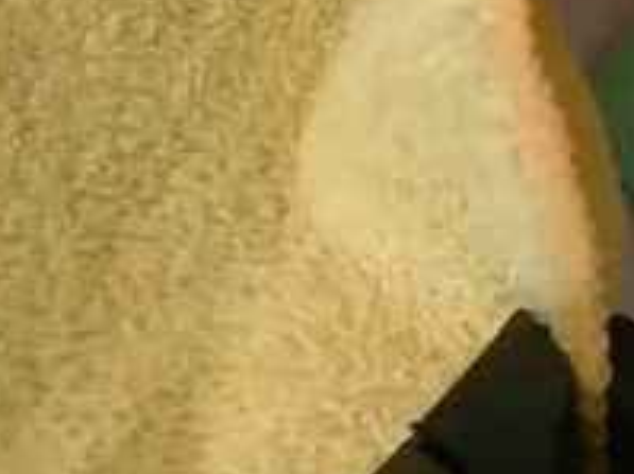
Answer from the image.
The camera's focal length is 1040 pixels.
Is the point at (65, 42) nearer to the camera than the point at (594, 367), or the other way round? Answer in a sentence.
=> Between the point at (594, 367) and the point at (65, 42), the lens is nearest to the point at (594, 367).
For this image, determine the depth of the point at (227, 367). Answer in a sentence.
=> Along the camera's viewing axis, the point at (227, 367) is 15.5 cm out.
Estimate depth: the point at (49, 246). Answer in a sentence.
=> The picture puts the point at (49, 246) at a depth of 15.7 cm.
